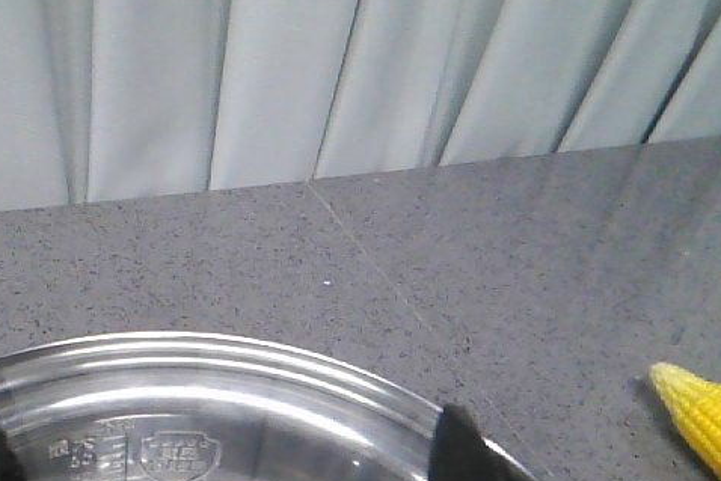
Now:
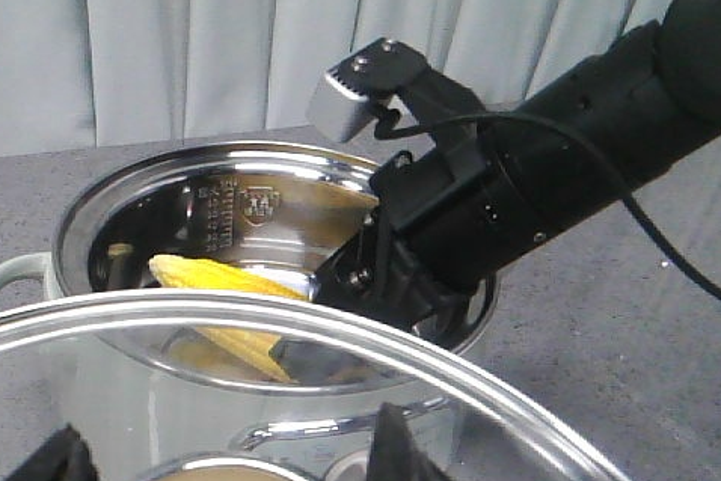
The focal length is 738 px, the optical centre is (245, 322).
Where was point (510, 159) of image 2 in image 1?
out of view
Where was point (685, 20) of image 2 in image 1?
moved
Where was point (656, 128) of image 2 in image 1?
moved
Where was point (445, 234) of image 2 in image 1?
out of view
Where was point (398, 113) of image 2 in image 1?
out of view
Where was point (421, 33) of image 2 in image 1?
[434, 66]
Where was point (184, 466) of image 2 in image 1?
moved
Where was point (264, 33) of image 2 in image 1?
[211, 57]
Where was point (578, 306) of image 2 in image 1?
out of view
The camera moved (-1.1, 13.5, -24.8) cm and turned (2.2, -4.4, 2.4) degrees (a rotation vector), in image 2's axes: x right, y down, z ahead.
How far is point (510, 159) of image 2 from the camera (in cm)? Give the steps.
In image 1: out of view, so can't triangulate
Depth by eye ~ 30.2 cm
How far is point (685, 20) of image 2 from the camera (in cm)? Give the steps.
In image 1: it moved, so can't triangulate
Depth by eye ~ 25.3 cm
